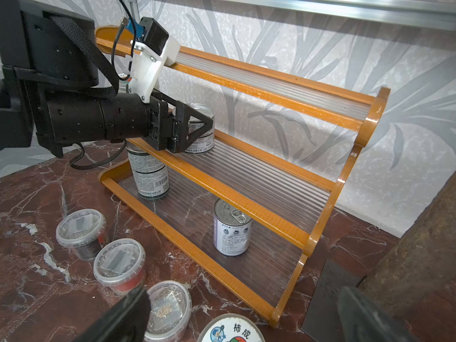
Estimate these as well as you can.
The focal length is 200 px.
What is the two-direction offset between the gripper axis and the white-lidded jar at (x=232, y=339)?
Options: 1.4 cm to the left / 17.1 cm down | 1.4 cm to the left / 17.1 cm up
1.4 cm to the left / 17.1 cm down
What is the distance between the camera and the tin can at (x=203, y=143)?
Options: 17.7 cm | 37.4 cm | 8.4 cm | 79.1 cm
37.4 cm
In image terms, is the tin can at (x=203, y=143) left of the end effector?
Options: No | Yes
Yes
